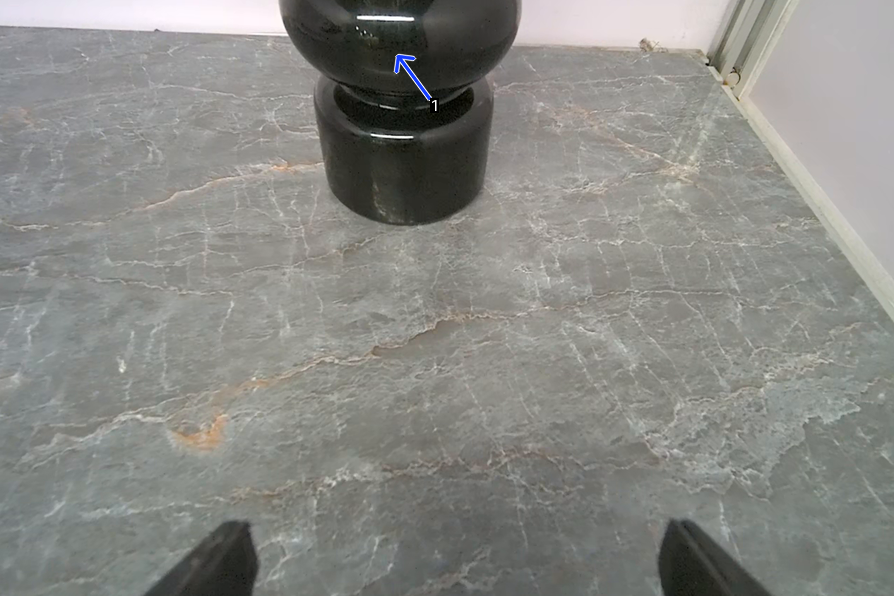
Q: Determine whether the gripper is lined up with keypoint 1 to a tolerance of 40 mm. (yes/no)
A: no
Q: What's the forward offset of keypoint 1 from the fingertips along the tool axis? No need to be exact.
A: 135 mm
